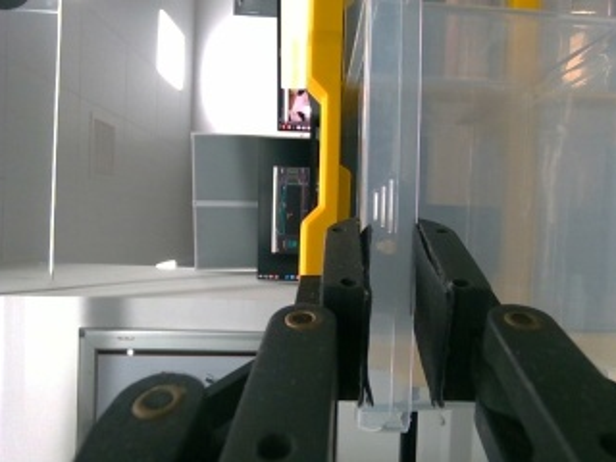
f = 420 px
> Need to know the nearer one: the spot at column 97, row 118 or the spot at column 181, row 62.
spot at column 97, row 118
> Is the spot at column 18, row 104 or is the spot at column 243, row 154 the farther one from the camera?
spot at column 18, row 104
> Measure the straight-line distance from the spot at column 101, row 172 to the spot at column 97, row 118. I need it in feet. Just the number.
1.2
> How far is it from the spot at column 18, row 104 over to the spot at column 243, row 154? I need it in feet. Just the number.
4.5
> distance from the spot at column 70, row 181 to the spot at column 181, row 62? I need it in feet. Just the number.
6.4
